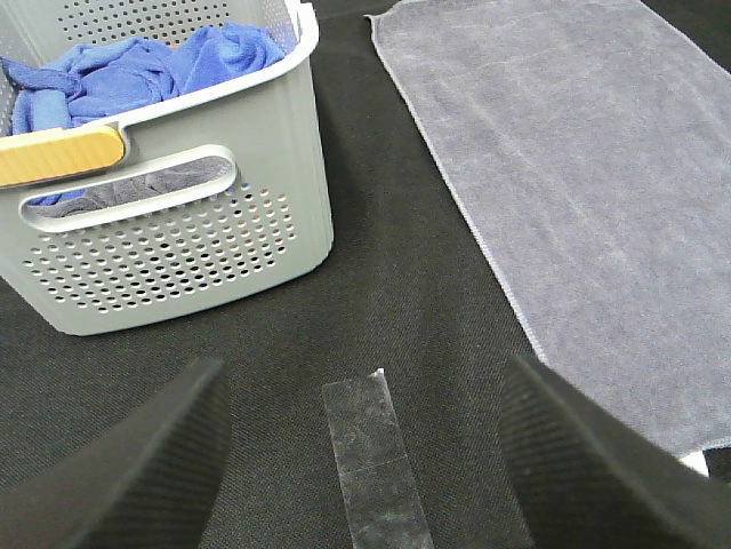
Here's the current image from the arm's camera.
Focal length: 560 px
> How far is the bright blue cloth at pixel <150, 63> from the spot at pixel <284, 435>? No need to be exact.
Around 15 inches.
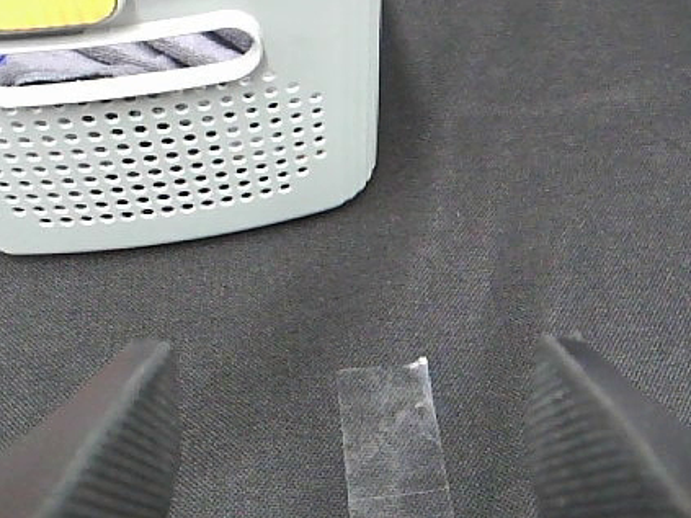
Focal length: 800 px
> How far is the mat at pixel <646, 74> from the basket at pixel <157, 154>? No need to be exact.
Around 13 inches.
